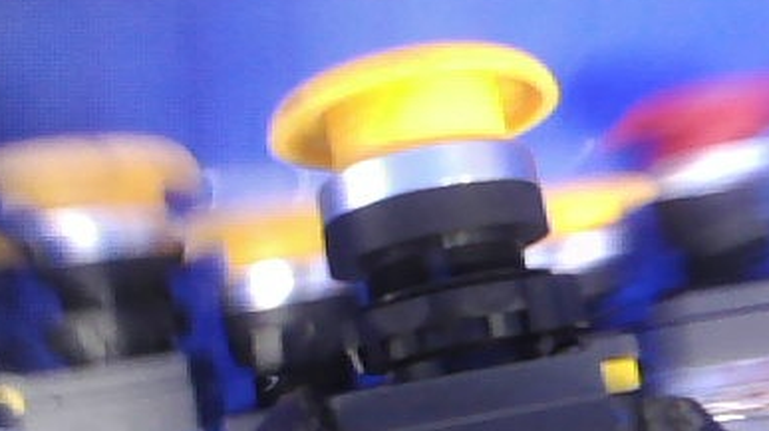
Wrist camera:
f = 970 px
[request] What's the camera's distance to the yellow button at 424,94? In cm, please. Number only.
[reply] 11.2
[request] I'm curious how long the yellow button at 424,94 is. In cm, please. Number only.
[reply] 3.5
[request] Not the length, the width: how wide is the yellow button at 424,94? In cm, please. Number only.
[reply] 1.1
